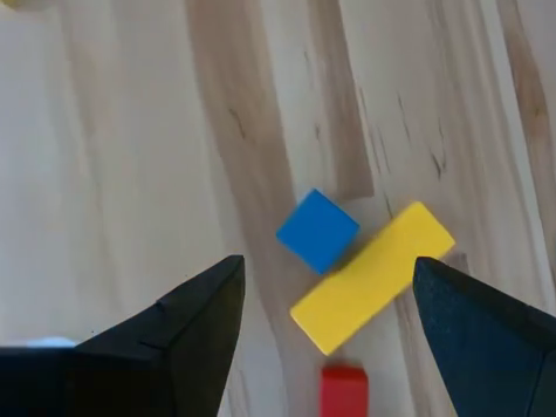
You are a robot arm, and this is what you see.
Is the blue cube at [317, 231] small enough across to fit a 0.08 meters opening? Yes.
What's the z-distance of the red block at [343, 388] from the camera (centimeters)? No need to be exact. Close to 20 centimeters.
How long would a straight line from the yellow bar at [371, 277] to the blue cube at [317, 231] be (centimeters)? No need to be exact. They're about 4 centimeters apart.
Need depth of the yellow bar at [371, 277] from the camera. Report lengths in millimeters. 197 millimeters.
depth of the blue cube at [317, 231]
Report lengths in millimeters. Maybe 187 millimeters.
